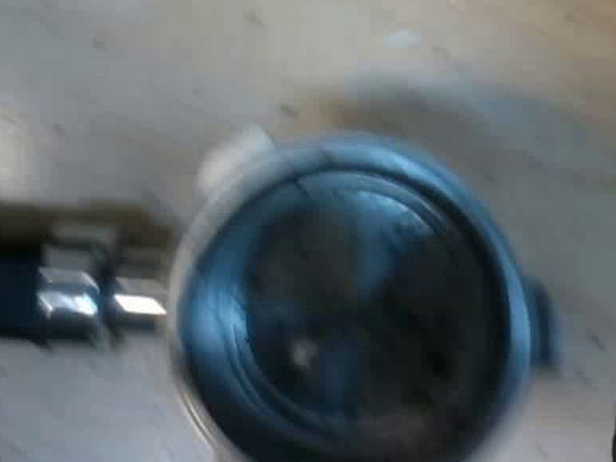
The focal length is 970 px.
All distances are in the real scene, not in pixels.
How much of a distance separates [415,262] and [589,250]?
3.5 cm

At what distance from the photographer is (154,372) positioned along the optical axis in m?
0.207

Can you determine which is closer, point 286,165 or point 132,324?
point 286,165

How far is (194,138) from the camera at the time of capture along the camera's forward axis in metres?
0.198

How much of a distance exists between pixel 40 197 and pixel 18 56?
0.030m

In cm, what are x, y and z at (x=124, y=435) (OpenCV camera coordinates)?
(-4.0, 4.5, 21.0)

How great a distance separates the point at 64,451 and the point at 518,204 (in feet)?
0.368

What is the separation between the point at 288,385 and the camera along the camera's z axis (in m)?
0.175

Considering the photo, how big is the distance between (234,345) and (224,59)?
6.0cm

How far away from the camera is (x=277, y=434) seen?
0.551 ft

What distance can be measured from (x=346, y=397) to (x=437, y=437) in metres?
0.018

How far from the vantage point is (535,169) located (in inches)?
7.25

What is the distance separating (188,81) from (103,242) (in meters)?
0.037

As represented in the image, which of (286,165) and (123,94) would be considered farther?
(123,94)

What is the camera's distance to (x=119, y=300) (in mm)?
188

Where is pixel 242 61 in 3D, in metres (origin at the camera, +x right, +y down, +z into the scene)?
(-0.013, -0.034, 0.194)

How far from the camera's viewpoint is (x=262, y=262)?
0.576 feet

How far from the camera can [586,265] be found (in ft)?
0.604

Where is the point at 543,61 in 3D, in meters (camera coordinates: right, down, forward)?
(0.043, -0.031, 0.182)

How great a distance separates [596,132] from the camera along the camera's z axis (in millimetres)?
181

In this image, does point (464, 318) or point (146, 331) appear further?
point (146, 331)
